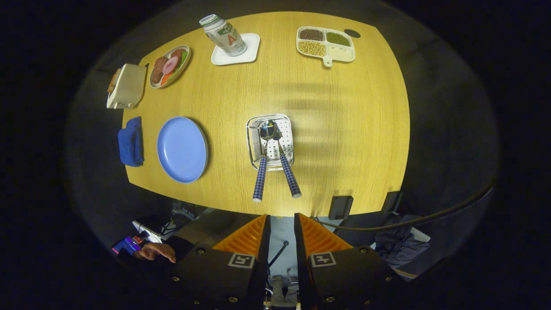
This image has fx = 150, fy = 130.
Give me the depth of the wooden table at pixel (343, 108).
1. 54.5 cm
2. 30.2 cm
2
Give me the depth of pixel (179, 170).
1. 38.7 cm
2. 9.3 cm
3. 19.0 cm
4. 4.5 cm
1
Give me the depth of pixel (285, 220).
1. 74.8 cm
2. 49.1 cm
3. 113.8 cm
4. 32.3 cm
3
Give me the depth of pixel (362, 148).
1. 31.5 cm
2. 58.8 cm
1
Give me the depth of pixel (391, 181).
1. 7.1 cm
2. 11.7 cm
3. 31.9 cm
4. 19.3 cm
3
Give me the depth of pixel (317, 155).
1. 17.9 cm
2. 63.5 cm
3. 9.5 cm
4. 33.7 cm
4
